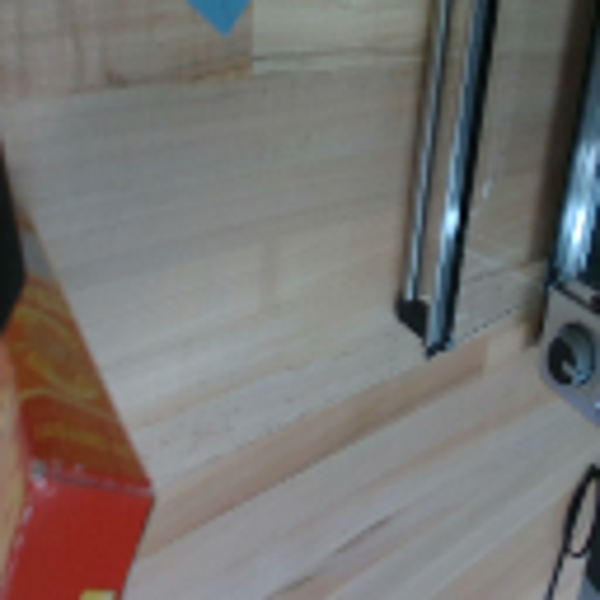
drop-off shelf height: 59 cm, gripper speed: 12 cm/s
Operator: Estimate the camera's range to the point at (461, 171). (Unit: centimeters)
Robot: about 39.5 centimeters
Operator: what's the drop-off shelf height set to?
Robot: The drop-off shelf height is 59 cm.
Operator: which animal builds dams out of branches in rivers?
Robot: a beaver
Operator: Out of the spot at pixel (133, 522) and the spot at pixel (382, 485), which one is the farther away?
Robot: the spot at pixel (382, 485)
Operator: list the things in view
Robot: wooden surface, red and orange box, metal bars, grey part with round knob, black cord, blue patch
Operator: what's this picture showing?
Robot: A slightly blurry view of a pale wooden surface with a red and orange box on the left, and shiny metal bars and a grey part with a dark round knob on the right.
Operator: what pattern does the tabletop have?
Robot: wood grain in planks
